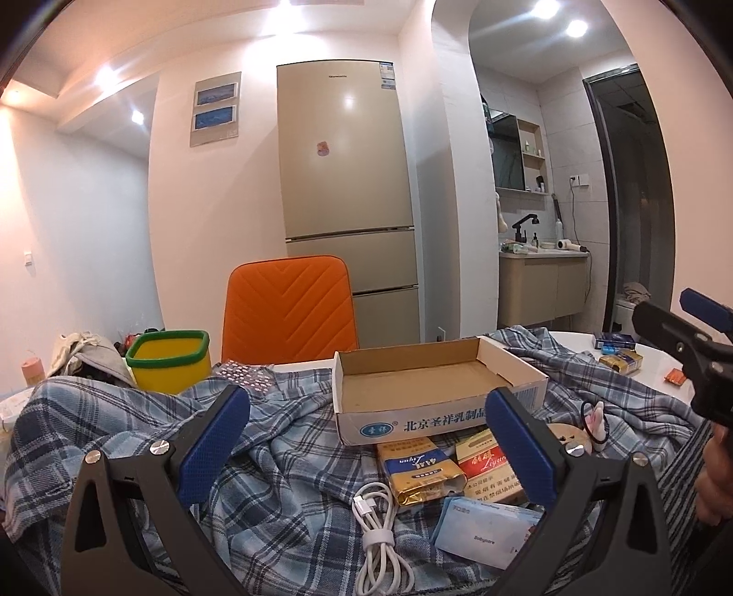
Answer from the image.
Operator: From this vantage point, how far off is pixel 241,469?
Robot: Pixel 241,469 appears at a camera distance of 22.1 centimetres.
Operator: From this vantage point, how far off is pixel 505,251?
Robot: Pixel 505,251 appears at a camera distance of 137.0 centimetres.
Operator: From this vantage point, how far off is pixel 244,314?
Robot: Pixel 244,314 appears at a camera distance of 70.3 centimetres.
